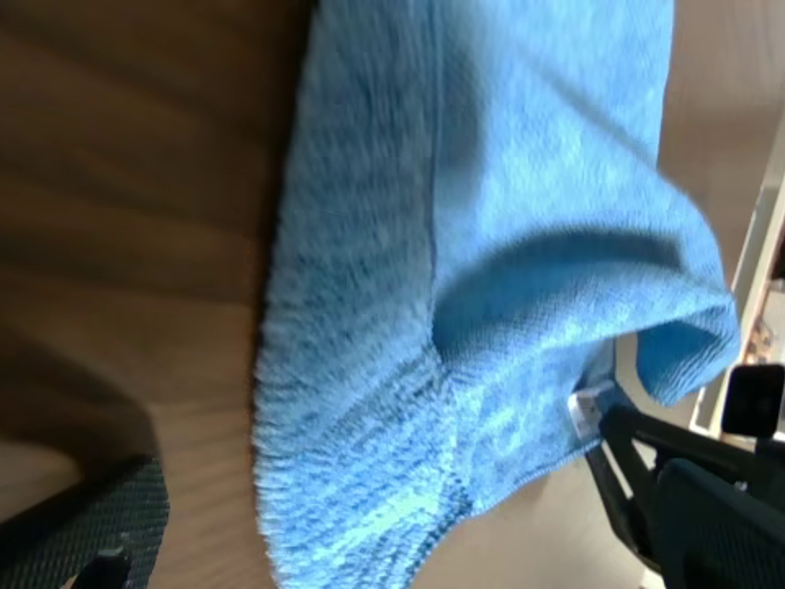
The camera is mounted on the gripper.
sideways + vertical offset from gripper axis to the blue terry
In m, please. The alignment correction needed for the blue terry in the tool frame is 0.027 m right and 0.018 m up.
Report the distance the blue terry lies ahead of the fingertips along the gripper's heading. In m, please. Looking down the gripper's axis, the fingertips are behind the blue terry by 0.075 m.
